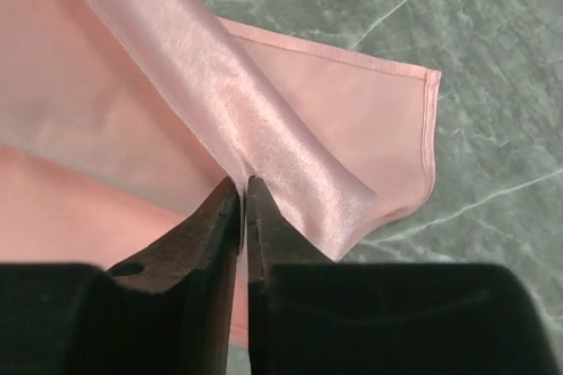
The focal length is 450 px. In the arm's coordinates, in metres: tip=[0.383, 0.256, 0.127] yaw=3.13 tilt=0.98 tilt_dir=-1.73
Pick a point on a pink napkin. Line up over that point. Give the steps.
Pink napkin: pixel (73, 103)
Spot straight below the gripper: (208, 180)
Error right in the image ~ -0.066 m
Error up in the image ~ 0.036 m
Image right, in the arm's axes = (cos(yaw), sin(yaw)) = (cos(3.13), sin(3.13)) = (-1.000, 0.012)
Image up, in the arm's axes = (-sin(yaw), cos(yaw)) = (-0.012, -1.000)
Move = error right * image right + error up * image up = -0.066 * (-1.000, 0.012) + 0.036 * (-0.012, -1.000) = (0.066, -0.037) m
Target = tip + move = (0.383, 0.256) + (0.066, -0.037) = (0.449, 0.219) m
Distance to move = sqrt(0.066**2 + (-0.037)**2) = 0.076 m
Lined up to begin with (within 0.02 m)? 0.076 >= 0.02, so no
